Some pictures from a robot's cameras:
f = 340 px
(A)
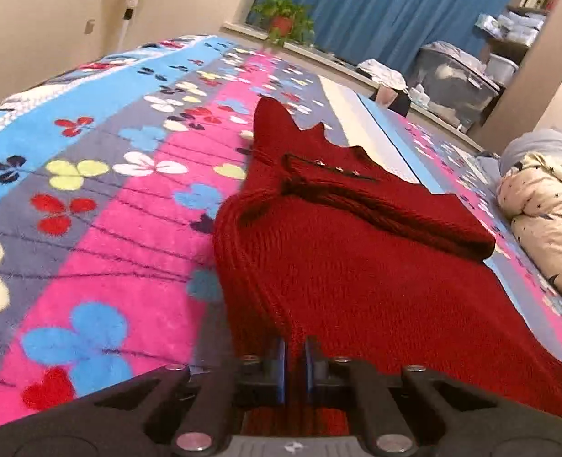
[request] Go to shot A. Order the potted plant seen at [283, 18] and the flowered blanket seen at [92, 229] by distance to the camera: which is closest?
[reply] flowered blanket
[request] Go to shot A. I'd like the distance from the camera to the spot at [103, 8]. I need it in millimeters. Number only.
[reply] 1543
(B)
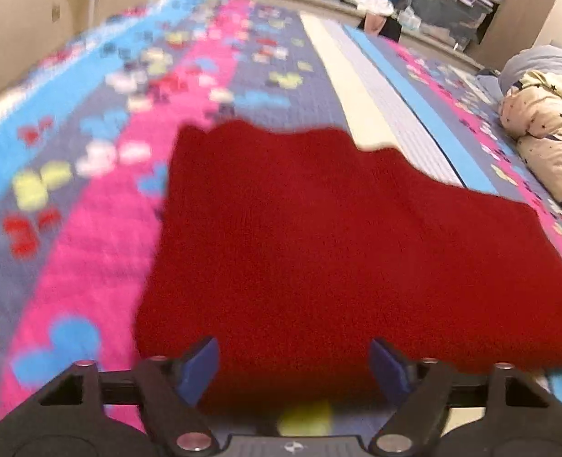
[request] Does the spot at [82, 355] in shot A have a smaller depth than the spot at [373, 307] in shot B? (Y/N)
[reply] Y
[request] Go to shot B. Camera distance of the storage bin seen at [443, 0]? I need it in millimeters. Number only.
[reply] 1680
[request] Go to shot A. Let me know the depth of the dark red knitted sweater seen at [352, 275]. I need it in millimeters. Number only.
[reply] 324
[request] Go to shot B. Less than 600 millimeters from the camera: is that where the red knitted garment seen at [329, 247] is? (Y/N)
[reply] Y
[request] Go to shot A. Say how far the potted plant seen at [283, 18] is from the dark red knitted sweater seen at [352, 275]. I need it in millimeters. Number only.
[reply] 2164
